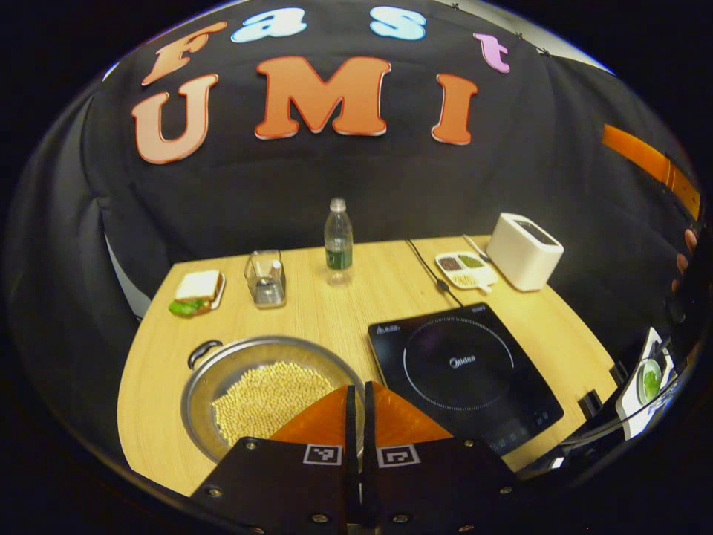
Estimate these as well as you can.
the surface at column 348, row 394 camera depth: 115 mm
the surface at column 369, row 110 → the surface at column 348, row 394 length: 635 mm
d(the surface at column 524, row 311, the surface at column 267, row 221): 774 mm
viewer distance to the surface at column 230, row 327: 428 mm
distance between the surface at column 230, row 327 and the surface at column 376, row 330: 299 mm
